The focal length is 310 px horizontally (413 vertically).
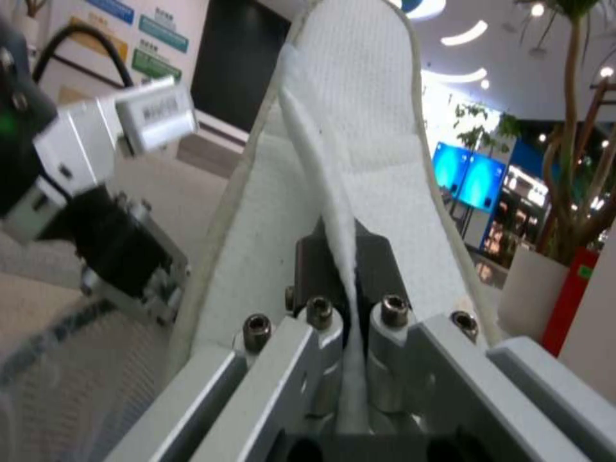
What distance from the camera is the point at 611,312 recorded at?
118.9 cm

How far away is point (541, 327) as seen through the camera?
1.57 m

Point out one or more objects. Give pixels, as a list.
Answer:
- white slipper [360,128]

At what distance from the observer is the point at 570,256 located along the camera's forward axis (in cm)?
149.2

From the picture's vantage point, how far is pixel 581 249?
1.43m

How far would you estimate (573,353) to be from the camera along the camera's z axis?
1.26 meters
